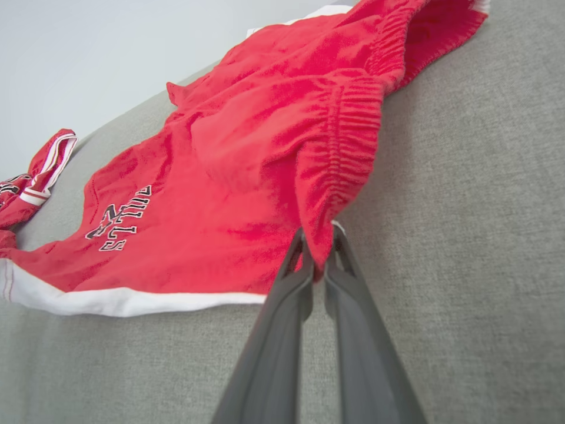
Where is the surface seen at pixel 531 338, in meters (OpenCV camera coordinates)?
(0.079, 0.040, 0.083)

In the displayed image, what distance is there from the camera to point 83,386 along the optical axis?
0.589 feet

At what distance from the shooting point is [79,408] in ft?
0.567

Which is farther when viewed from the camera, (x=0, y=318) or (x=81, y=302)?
(x=0, y=318)

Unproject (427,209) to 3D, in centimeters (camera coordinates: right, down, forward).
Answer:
(6.2, -0.1, 11.8)

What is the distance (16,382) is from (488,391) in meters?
0.300

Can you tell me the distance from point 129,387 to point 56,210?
0.843 feet

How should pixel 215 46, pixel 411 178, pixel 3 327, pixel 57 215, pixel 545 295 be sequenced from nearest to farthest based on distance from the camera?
pixel 545 295 → pixel 411 178 → pixel 3 327 → pixel 57 215 → pixel 215 46

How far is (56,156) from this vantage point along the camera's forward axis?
44.5 centimetres

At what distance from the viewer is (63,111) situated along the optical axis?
0.698 meters

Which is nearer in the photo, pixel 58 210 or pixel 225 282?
pixel 225 282

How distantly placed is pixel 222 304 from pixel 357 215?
0.080 metres

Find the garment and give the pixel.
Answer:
[237,199]

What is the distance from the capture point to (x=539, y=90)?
0.386 ft

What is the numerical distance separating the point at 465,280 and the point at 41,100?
35.04 inches

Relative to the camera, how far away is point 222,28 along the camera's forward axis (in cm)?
50.7

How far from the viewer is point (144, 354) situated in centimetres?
16.5

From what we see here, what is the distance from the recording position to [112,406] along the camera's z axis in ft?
0.526
